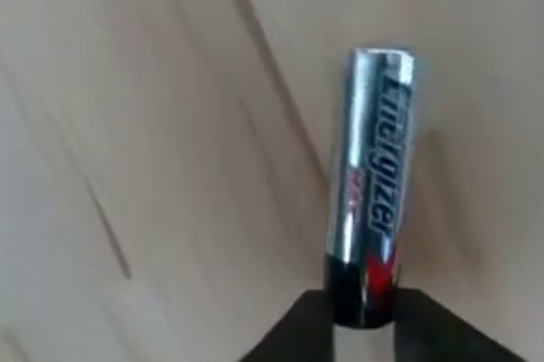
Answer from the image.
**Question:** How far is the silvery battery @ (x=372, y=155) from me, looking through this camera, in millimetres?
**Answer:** 99 millimetres

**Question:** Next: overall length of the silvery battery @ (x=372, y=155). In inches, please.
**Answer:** 1.9 inches

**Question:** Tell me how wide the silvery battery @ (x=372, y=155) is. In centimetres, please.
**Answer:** 1.1 centimetres

